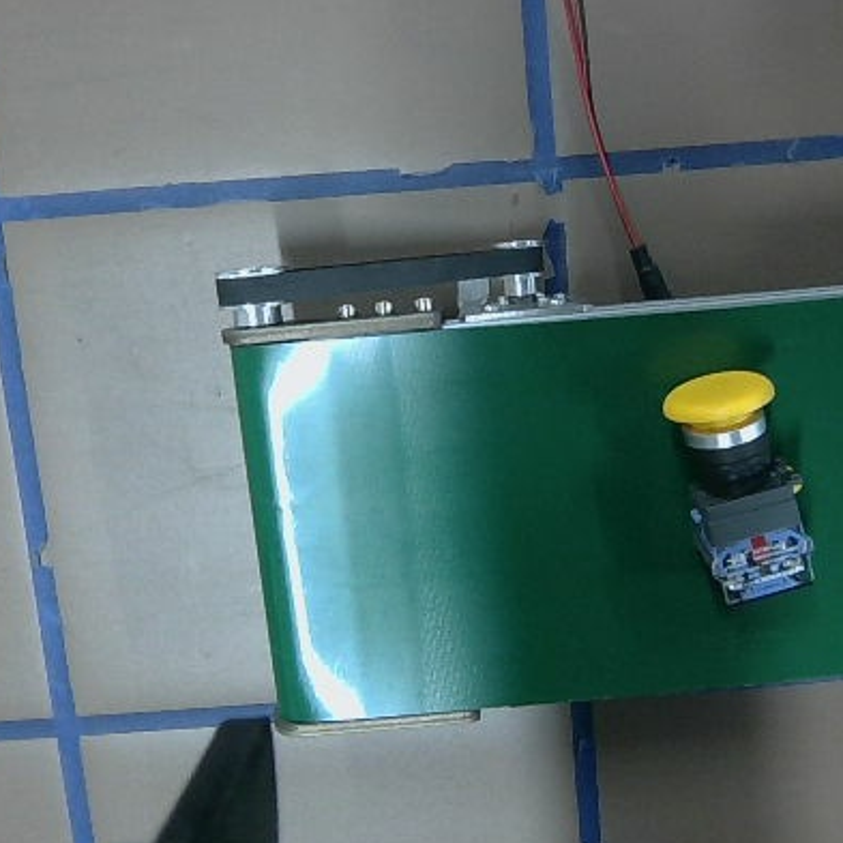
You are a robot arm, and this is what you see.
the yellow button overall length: 36 mm
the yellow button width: 22 mm
